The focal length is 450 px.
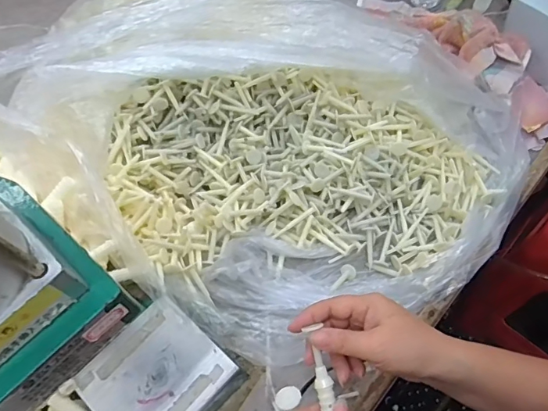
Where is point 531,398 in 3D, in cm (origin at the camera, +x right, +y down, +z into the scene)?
(21.4, 16.1, 34.3)

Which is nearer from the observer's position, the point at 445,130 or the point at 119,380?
the point at 119,380

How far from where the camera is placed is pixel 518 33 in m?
0.588

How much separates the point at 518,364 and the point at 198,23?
1.698 feet

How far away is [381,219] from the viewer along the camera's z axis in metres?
0.538

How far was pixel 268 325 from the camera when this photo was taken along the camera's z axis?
0.517 metres

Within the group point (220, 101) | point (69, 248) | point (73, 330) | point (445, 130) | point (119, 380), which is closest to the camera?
point (73, 330)

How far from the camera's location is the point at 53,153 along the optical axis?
0.557 metres

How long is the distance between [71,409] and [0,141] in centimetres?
31.2

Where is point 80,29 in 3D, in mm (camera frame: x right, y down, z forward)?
(-231, -217, 589)

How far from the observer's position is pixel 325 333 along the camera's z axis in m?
0.374

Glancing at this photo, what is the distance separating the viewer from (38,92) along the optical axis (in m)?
0.550

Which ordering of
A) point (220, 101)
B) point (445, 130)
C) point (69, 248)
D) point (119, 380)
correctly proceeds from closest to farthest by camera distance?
point (69, 248), point (119, 380), point (445, 130), point (220, 101)

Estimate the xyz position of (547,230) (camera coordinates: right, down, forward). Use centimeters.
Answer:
(45.3, 4.1, 68.0)

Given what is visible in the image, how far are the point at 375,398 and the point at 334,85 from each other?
1.294 feet

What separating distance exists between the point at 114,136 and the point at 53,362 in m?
0.393

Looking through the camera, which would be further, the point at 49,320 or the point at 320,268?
the point at 320,268

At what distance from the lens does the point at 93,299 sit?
0.857 feet

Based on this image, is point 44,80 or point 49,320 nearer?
point 49,320

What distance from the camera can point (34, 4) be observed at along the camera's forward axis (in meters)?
0.879

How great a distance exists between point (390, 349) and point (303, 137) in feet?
1.089

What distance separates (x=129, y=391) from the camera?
463mm

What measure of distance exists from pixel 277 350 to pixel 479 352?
8.83 inches
